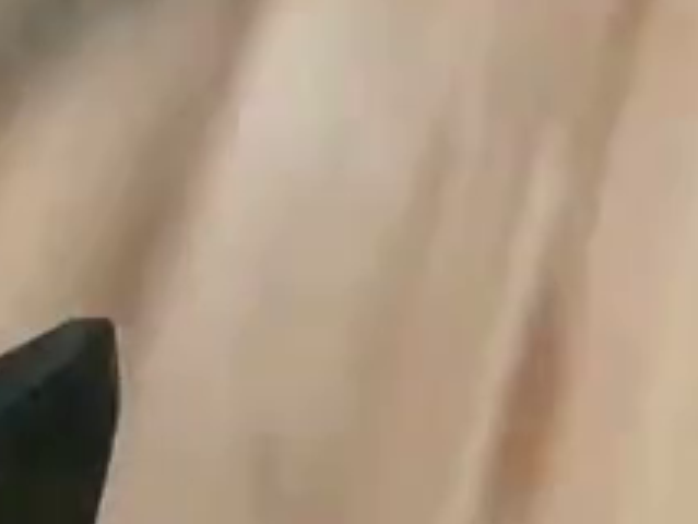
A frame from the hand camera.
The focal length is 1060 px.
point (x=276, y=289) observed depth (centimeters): 27.8
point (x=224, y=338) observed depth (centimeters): 27.4
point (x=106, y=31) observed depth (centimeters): 27.3
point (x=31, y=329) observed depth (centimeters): 26.5
